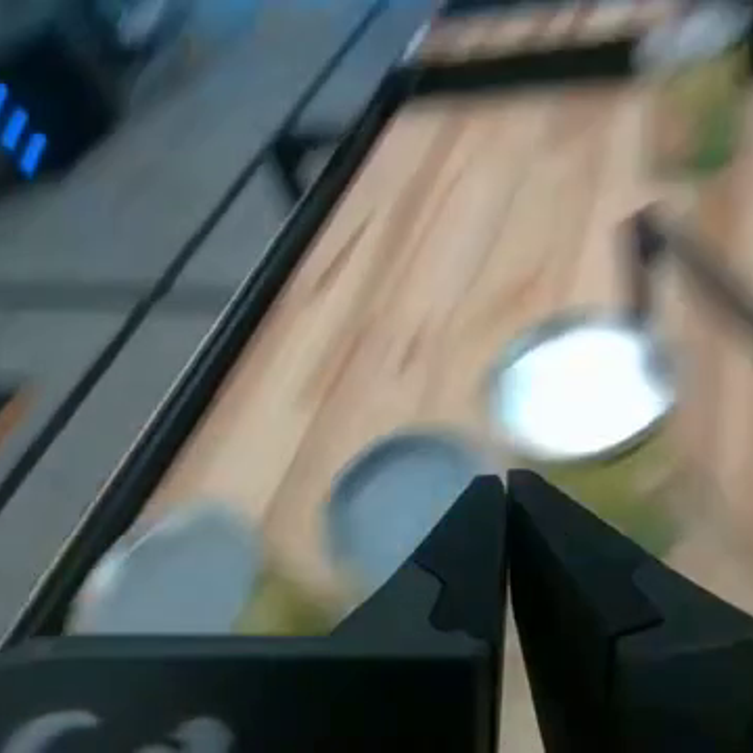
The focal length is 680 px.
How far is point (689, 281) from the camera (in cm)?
46.2
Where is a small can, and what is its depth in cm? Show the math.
Pixel: (693, 55)
Edges: (647, 89), (743, 89)
Apparent size = 743 - 647 = 96 px
Real size ~ 7.3 cm
Distance from the camera = focal length * real size / apparent size = 680 * 7.3 / 96 = 51.7 cm
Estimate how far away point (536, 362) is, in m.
0.256
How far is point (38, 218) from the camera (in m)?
2.969
